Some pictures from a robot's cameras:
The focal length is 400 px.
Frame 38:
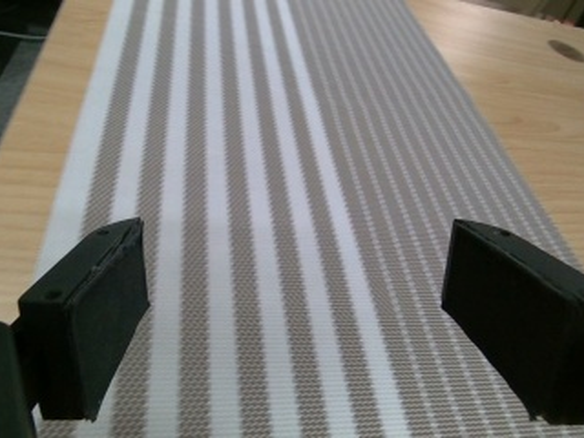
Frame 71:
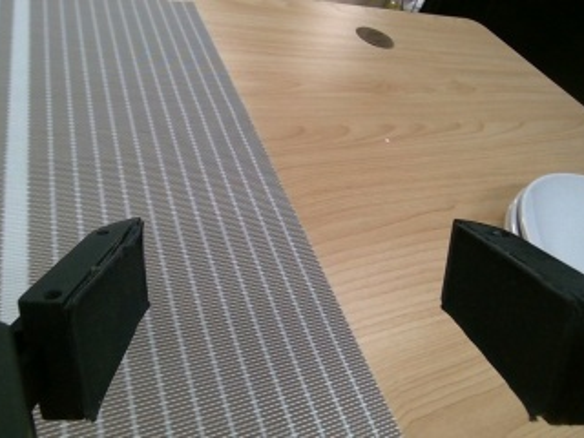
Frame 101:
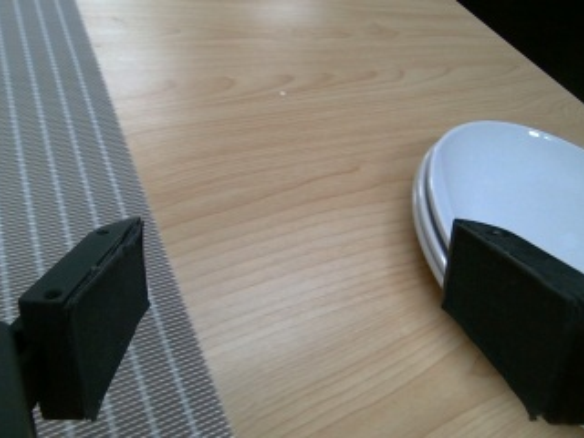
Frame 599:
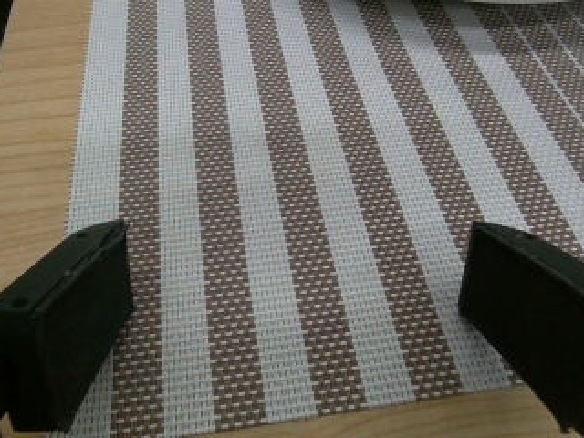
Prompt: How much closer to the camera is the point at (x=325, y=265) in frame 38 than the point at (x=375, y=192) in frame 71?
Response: 97 mm

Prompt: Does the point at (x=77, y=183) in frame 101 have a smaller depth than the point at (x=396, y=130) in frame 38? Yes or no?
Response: Yes

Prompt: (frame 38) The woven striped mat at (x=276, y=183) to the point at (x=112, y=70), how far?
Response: 131 mm

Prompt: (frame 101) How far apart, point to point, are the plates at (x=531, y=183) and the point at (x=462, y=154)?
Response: 71 mm

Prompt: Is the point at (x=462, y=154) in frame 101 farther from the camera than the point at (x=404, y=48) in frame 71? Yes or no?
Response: No

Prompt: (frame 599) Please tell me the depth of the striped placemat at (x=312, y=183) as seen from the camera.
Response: 118 mm

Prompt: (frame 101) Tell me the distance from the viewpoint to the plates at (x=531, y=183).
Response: 296 mm

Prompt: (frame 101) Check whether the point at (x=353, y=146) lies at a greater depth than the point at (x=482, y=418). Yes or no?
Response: Yes

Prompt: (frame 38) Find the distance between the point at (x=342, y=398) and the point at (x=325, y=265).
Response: 62 mm

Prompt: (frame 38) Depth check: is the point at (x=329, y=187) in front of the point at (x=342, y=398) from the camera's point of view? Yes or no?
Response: No

